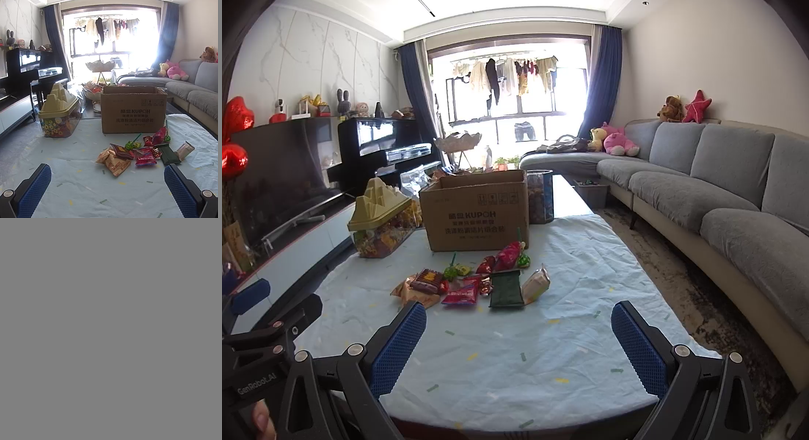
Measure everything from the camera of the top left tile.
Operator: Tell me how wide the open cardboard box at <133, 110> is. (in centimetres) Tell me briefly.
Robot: About 23.2 cm across.
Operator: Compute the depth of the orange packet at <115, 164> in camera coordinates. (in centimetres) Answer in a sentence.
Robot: The depth is 31.5 cm.
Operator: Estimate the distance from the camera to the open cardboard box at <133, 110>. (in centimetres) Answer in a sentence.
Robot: The open cardboard box at <133, 110> sits about 46.1 cm away.
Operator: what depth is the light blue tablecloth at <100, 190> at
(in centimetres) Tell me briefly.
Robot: 27.2 cm.
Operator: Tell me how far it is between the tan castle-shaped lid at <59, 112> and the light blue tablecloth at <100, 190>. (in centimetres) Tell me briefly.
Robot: About 29.9 cm.
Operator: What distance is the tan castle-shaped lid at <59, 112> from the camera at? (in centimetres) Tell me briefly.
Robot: About 45.2 cm.
